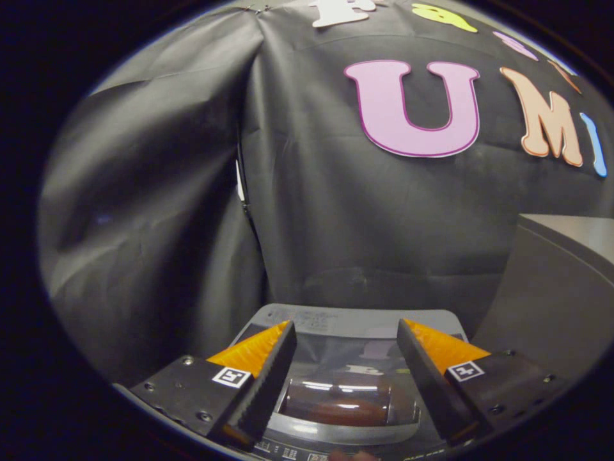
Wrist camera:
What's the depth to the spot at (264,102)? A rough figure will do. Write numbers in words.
Twenty-six centimetres.
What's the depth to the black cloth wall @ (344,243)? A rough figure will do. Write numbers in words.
Thirty-three centimetres.
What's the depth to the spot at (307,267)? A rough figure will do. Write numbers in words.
Thirty-five centimetres.
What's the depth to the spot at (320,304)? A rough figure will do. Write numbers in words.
Thirty-seven centimetres.
